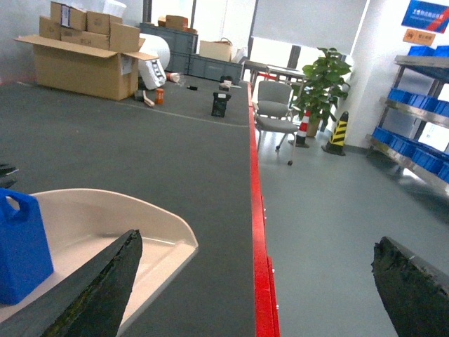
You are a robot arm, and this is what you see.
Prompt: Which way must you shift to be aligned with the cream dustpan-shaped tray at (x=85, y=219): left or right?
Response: From what I can see, left.

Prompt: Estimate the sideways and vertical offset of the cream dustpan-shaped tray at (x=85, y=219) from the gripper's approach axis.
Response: To line the gripper up with the cream dustpan-shaped tray at (x=85, y=219) in its own frame, it should move 18.2 cm left and 14.0 cm down.

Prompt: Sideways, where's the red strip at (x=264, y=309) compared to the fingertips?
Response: Looks like 4.5 cm right.

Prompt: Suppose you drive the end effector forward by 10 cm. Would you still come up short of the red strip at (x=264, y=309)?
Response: yes

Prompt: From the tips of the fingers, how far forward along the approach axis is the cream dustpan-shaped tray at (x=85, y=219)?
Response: The cream dustpan-shaped tray at (x=85, y=219) is 17.8 cm ahead.

